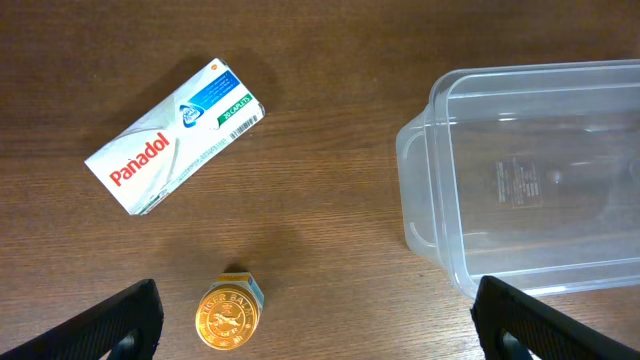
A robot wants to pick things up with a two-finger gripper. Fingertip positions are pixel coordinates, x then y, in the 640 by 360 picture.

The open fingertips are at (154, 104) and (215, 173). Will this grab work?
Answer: Yes

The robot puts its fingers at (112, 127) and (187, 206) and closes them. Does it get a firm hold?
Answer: Yes

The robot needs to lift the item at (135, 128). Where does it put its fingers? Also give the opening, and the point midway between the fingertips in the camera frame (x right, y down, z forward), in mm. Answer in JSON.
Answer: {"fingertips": [[146, 102], [226, 172]], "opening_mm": 83, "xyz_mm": [-105, -34, 252]}

